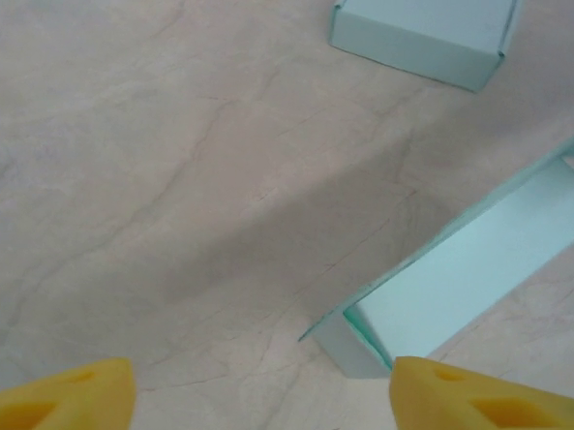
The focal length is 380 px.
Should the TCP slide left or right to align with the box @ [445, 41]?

right

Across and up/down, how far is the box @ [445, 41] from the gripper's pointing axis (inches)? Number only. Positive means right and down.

(6.4, -3.1)

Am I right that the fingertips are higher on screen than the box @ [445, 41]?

no

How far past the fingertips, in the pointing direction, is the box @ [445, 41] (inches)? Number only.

11.7

